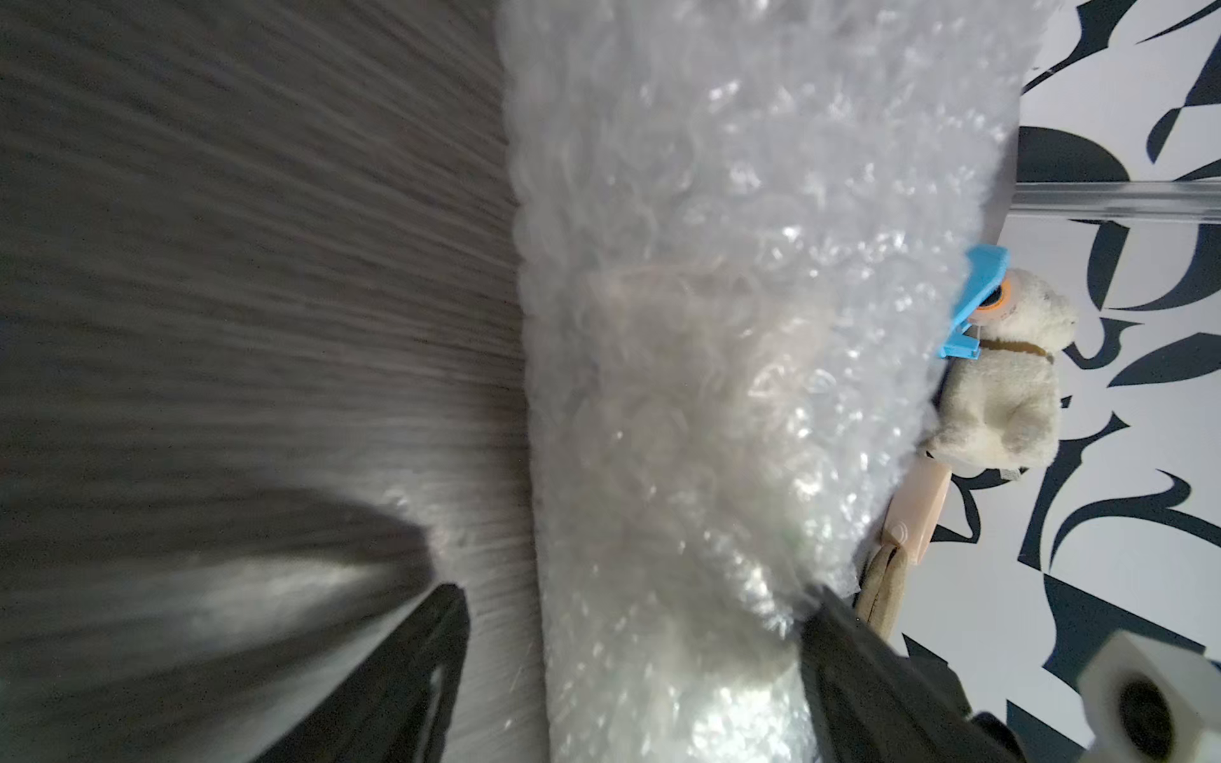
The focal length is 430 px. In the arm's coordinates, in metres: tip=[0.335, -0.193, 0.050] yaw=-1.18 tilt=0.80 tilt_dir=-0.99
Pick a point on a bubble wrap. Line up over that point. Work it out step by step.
Bubble wrap: at (757, 152)
Going straight down, the gripper lands at: (532, 539)
Error right in the image ≈ 0.009 m
Error up in the image ≈ 0.087 m
Image right, in the arm's axes = (cos(yaw), sin(yaw)) = (cos(-1.18), sin(-1.18)) = (0.381, -0.925)
Image up, in the arm's axes = (-sin(yaw), cos(yaw)) = (0.925, 0.381)
Move = error right * image right + error up * image up = 0.009 * (0.381, -0.925) + 0.087 * (0.925, 0.381) = (0.084, 0.025) m
Goal = tip + move = (0.335, -0.193) + (0.084, 0.025) = (0.419, -0.168) m
Distance to move = sqrt(0.084^2 + 0.025^2) = 0.088 m
Lined up before the move (within 0.02 m)? 0.088 >= 0.02, so no
